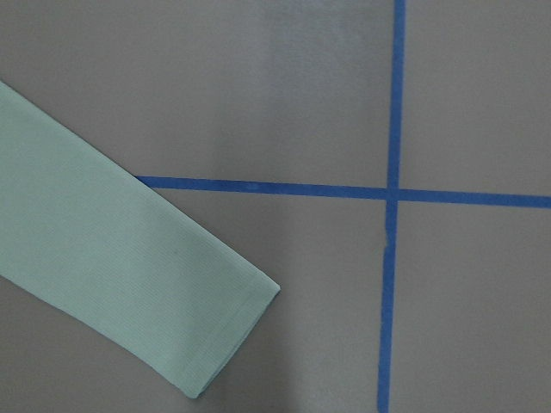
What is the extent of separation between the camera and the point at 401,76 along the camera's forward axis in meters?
0.345

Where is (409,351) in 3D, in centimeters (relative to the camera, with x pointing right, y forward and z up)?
(11.3, 33.9, -12.5)

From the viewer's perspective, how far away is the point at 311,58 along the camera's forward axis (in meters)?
0.351

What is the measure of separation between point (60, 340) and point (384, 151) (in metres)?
0.333

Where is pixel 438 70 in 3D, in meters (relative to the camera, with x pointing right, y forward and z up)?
(0.140, 0.343, 0.117)

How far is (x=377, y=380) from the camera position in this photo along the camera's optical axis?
340 mm

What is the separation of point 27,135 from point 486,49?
0.417 m

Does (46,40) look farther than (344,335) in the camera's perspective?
Yes

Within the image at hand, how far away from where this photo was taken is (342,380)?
0.342 metres

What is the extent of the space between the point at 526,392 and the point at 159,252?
0.335 m

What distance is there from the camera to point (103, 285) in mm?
357

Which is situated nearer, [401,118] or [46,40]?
[401,118]

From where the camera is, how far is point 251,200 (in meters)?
0.351

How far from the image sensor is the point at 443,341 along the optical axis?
1.107 feet

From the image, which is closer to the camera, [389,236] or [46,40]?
[389,236]

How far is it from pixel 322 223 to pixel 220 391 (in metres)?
0.172

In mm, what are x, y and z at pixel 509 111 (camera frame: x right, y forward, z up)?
(198, 338, 80)

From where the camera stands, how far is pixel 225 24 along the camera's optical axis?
35.7 cm

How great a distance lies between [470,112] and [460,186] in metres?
0.064

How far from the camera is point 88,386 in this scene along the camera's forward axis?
355 mm

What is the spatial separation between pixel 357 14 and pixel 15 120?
0.326m
